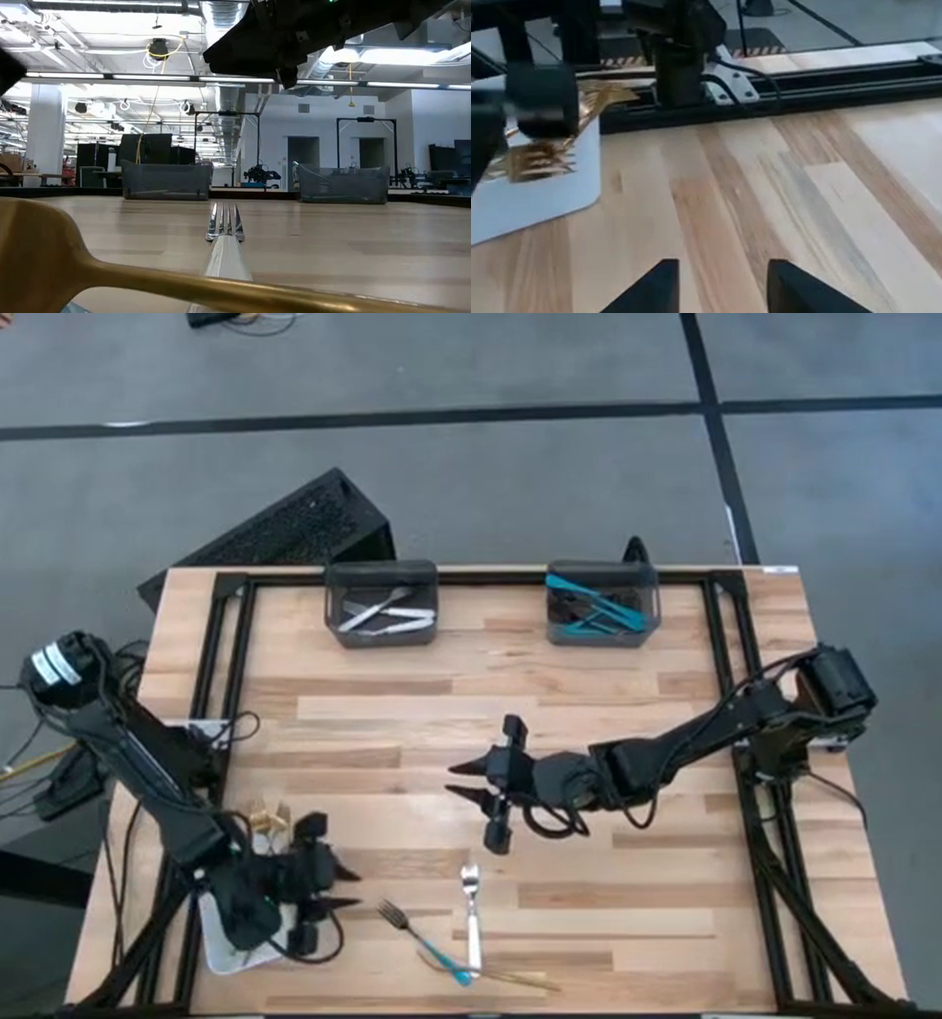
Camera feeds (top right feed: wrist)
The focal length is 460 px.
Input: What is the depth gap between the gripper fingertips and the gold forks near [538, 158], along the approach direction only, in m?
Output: 0.210 metres in the pointing direction.
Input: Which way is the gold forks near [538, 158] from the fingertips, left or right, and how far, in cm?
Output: About 11.0 centimetres left, I think.
